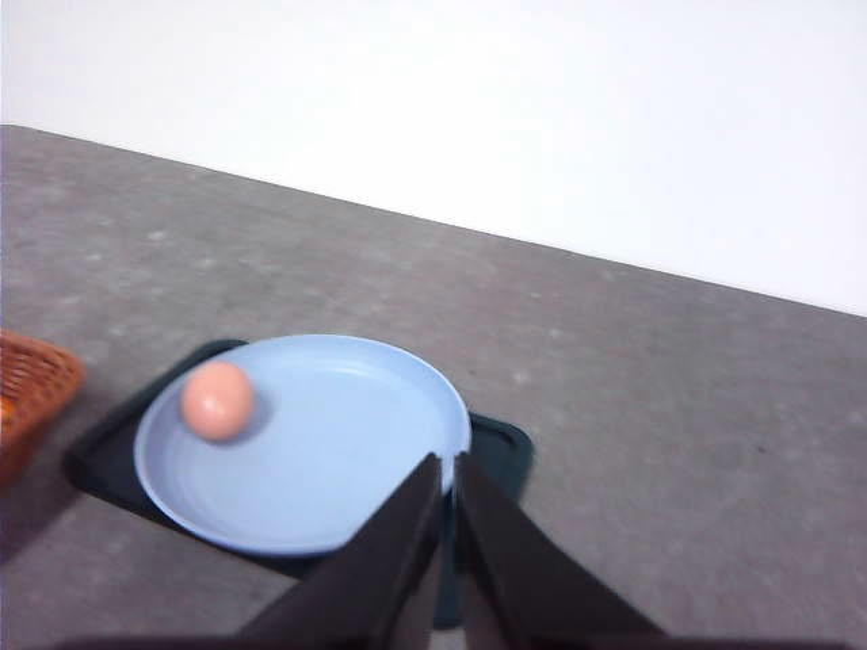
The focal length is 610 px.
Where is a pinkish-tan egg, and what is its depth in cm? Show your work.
Pixel: (218, 398)
Edge pixels: (217, 362), (217, 439)
Apparent size = 439 - 362 = 77 px
Real size ~ 5.1 cm
Depth = focal length * real size / apparent size = 610 * 5.1 / 77 = 40.4 cm
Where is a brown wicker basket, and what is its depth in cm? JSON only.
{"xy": [44, 375], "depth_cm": 36.2}
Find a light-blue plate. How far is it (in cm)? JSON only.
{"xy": [350, 412], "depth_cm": 42.8}
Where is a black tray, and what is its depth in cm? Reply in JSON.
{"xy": [98, 461], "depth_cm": 37.4}
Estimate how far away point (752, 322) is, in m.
0.635
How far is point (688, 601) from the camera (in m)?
0.343
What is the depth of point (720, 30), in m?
0.594
